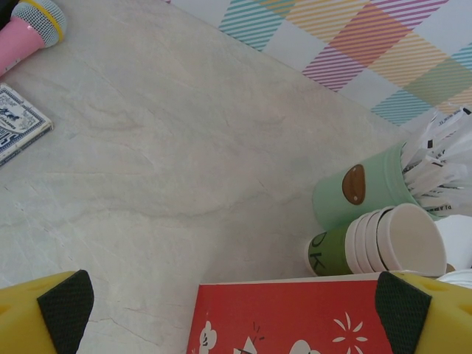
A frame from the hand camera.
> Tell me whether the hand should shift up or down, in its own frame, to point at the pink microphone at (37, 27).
up
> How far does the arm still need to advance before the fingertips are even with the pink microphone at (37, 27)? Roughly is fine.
about 30 cm
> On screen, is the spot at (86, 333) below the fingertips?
yes
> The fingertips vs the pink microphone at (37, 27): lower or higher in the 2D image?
lower
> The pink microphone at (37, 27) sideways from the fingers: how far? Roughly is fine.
22 cm to the left
